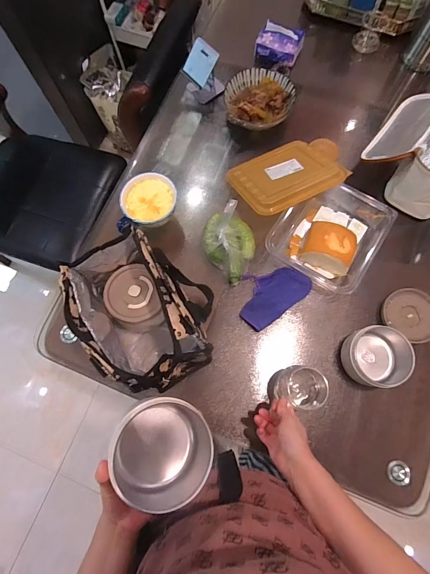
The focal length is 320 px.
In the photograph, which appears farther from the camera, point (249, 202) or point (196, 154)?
point (196, 154)

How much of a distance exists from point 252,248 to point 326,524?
0.51m

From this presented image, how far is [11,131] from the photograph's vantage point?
1.21 m

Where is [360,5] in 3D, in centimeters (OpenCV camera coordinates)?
(39.8, -76.9, 87.0)

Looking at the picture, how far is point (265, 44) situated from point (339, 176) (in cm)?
46.3

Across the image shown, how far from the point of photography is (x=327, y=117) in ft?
3.89

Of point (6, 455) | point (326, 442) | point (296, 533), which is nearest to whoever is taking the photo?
point (296, 533)

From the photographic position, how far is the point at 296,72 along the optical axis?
1.10m

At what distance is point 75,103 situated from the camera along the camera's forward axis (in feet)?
4.58

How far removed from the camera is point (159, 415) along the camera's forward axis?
42.8cm

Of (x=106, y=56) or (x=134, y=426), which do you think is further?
(x=106, y=56)

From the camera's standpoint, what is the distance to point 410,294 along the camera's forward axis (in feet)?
2.27

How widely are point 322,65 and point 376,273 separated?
74.5 cm

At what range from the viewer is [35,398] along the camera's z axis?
53.43 inches

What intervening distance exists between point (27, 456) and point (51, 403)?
0.21 m

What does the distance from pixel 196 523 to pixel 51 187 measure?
1.16m

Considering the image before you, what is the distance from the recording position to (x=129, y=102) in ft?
3.38

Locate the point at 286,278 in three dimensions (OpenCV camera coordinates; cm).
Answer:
(15.8, -2.0, 70.6)

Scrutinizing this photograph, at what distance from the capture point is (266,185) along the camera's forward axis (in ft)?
2.39

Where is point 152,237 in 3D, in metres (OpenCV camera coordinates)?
(-0.156, -0.123, 0.798)

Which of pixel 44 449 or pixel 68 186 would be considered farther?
pixel 44 449

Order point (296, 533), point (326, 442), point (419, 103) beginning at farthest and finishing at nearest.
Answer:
point (419, 103) → point (326, 442) → point (296, 533)

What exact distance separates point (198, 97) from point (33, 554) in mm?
1685
